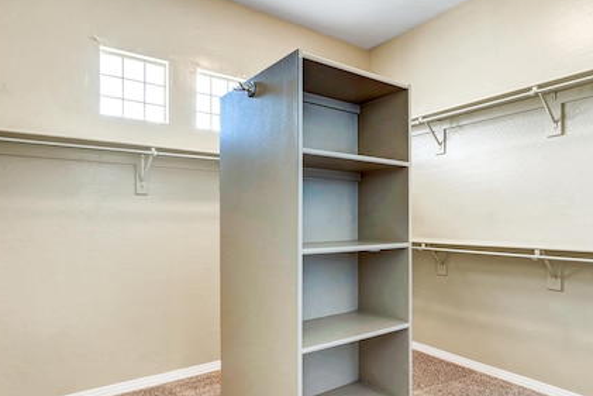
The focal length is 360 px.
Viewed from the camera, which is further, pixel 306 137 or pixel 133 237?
pixel 133 237

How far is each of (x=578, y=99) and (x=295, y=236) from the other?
2499mm

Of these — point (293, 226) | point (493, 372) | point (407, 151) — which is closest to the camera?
point (293, 226)

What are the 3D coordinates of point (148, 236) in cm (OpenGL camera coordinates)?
(-116, -30, -265)

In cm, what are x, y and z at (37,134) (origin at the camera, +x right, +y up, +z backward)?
(-154, 37, -199)

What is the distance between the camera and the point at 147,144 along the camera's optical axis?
2.64 m

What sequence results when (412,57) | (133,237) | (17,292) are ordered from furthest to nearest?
1. (412,57)
2. (133,237)
3. (17,292)

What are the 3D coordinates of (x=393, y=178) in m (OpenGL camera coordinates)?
(0.44, 0.09, -1.79)

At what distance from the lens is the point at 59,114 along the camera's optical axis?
2.35 m

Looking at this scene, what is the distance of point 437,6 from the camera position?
3.52m

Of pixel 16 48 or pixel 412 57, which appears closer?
pixel 16 48

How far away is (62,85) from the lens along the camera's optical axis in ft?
7.76

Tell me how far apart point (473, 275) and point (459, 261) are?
16cm

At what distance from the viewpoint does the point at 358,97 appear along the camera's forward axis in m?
1.85

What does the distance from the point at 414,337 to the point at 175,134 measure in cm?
300

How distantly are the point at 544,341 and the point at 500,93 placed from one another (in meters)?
1.85

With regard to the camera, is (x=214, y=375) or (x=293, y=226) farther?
(x=214, y=375)

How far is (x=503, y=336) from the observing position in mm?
3035

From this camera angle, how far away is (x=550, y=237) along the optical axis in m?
2.84

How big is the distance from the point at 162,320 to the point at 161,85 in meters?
1.87

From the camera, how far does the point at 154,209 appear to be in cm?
269

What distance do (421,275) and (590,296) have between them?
1.25 meters

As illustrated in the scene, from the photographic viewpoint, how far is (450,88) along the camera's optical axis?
3.56m
